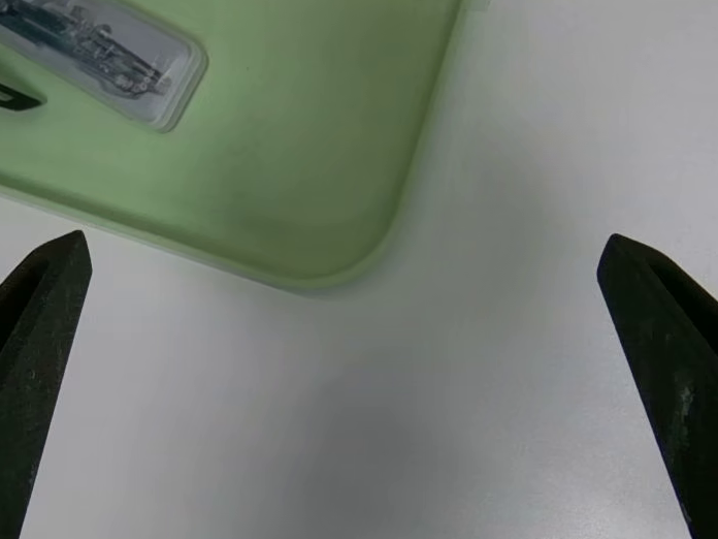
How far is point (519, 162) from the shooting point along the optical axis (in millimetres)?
233

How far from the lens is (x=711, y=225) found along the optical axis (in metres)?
0.221

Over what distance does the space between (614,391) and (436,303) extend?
63 millimetres

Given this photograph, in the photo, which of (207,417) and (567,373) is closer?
(567,373)

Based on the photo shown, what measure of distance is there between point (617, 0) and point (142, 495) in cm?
24.4

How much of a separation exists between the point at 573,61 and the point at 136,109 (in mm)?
155

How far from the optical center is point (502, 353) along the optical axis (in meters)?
0.230

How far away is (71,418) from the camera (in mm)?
258

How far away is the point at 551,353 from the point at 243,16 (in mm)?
165

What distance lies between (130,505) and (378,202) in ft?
0.495

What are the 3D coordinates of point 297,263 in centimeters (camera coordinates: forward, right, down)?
(24.3, -2.3, -0.2)

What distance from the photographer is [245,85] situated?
0.250 metres

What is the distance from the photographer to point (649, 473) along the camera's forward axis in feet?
0.722

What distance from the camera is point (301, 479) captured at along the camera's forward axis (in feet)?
0.788

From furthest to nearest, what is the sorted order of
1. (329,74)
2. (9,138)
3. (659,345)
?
1. (9,138)
2. (329,74)
3. (659,345)

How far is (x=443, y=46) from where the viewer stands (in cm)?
23.8

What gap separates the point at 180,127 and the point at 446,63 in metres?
0.102

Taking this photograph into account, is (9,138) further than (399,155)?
Yes

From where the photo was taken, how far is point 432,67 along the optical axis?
23.8 cm

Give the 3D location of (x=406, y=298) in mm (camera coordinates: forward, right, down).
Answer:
(237, 16, 10)

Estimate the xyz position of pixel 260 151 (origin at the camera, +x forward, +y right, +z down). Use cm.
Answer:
(24.8, -3.7, -4.4)

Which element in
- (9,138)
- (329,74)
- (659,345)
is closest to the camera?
(659,345)

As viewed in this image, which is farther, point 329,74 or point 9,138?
point 9,138
